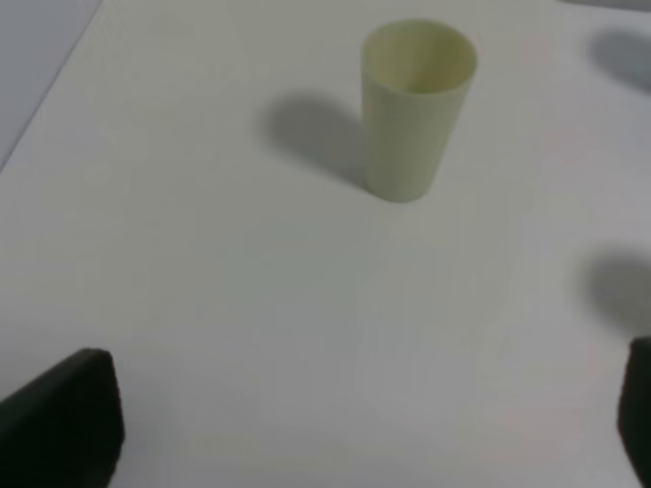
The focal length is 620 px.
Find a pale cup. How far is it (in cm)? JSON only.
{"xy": [414, 107], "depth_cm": 32.0}
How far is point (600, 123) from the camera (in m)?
0.47
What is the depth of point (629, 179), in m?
0.43
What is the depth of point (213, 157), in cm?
43.8
